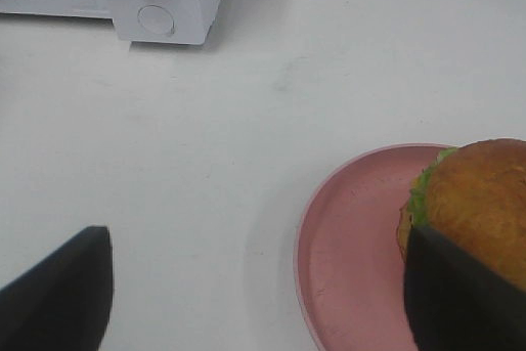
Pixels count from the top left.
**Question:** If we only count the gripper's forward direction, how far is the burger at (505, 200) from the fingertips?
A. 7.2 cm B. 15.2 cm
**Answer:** B.

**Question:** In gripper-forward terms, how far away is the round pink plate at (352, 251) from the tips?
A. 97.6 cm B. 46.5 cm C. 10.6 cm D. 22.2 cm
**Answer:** D.

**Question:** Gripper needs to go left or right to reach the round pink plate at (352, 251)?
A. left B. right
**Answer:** B.

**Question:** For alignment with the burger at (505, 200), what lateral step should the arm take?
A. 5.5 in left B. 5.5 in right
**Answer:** B.

